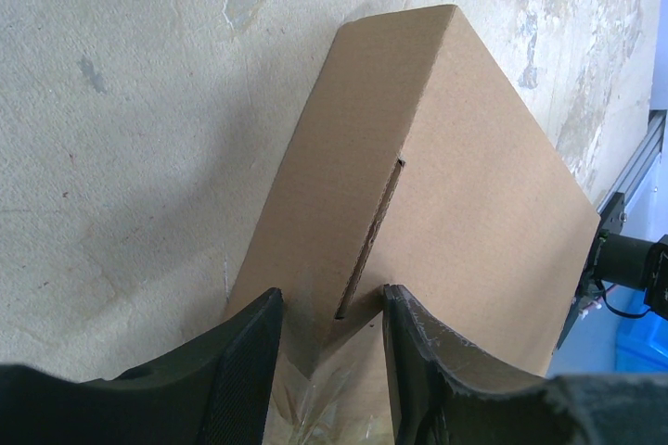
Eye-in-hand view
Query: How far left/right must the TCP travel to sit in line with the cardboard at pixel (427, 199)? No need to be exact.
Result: right by 3 cm
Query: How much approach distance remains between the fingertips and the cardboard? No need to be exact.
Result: about 3 cm
